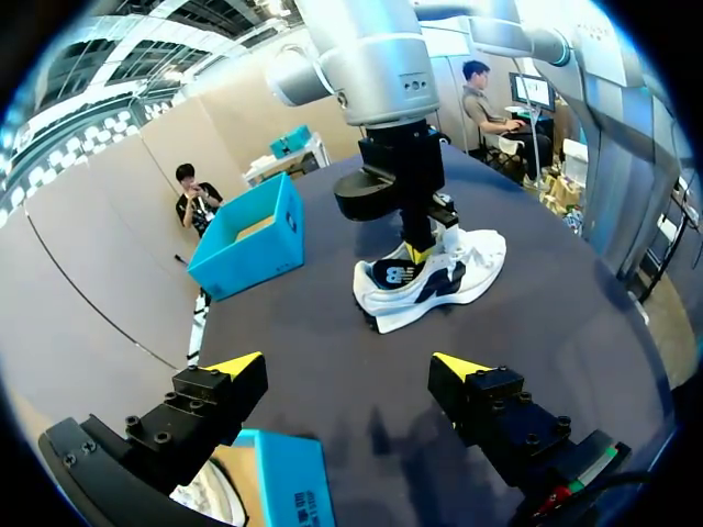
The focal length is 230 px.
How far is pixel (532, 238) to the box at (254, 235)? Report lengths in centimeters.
61.5 cm
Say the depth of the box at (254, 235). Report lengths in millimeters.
490 mm
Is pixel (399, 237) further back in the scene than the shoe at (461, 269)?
yes
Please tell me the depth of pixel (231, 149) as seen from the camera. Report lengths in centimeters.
220.6 cm
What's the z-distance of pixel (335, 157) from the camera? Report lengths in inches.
90.3 in
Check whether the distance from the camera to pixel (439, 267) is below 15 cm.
no
